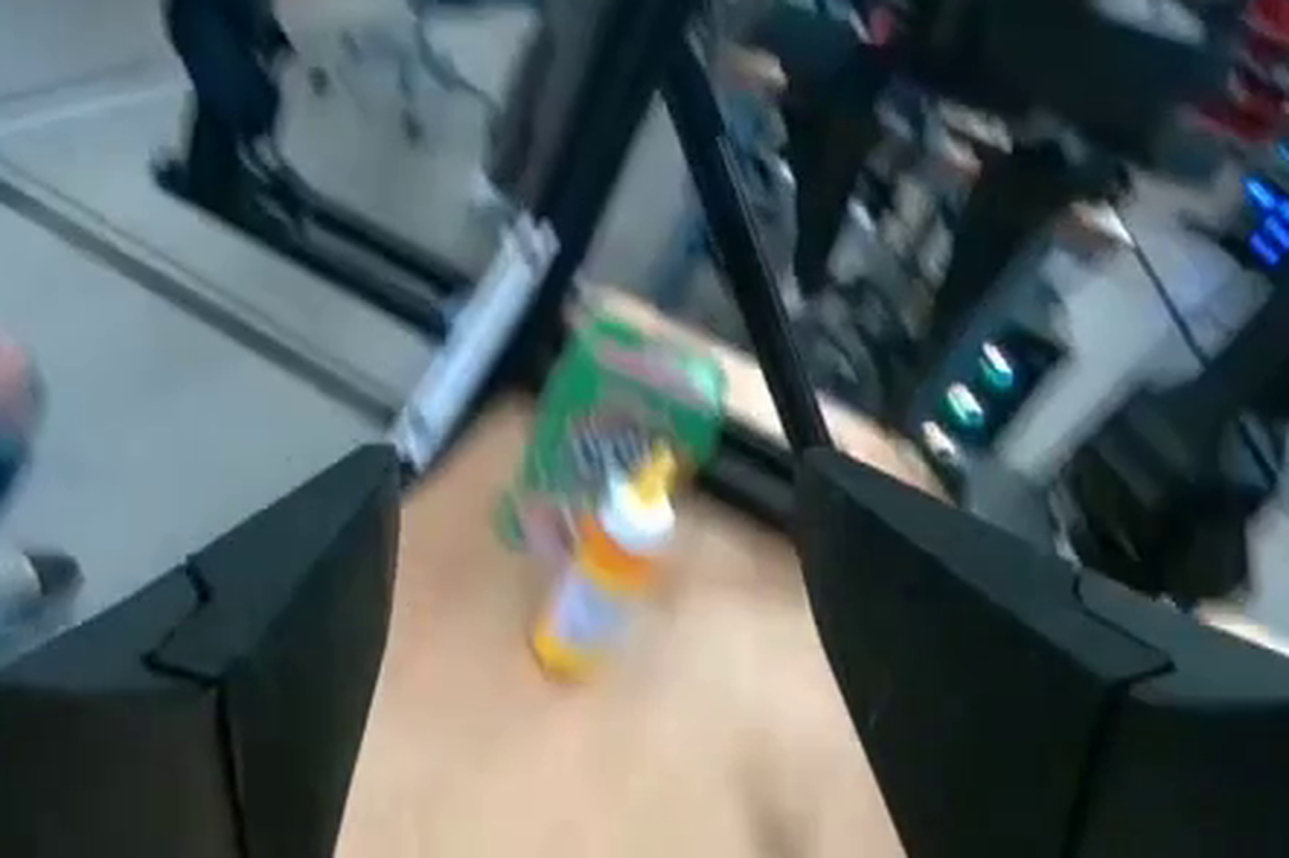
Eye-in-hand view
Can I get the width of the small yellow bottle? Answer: Roughly 35 mm.
